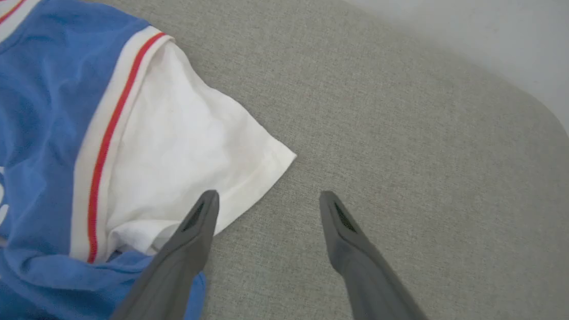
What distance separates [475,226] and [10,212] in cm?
33.3

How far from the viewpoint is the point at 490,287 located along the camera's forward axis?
0.697 ft

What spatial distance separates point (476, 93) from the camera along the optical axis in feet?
0.93

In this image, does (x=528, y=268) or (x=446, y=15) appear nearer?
(x=528, y=268)

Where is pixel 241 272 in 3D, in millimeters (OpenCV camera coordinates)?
(-28, 74, 162)

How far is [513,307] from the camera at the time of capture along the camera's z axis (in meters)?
0.22

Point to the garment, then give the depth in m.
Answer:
(36,136), 0.138 m

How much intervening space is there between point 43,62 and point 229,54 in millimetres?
127

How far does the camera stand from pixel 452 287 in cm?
20.2

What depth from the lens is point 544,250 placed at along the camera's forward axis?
0.24m

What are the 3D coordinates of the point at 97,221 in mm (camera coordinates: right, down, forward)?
(-111, 36, 140)

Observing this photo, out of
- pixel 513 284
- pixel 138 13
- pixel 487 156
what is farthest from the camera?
pixel 487 156

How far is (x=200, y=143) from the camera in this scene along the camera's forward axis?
0.17m

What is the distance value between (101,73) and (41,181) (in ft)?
0.26

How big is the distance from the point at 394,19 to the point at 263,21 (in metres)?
0.23

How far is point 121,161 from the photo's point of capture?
158 mm

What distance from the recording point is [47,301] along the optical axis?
0.375ft

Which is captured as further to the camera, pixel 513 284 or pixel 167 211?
pixel 513 284
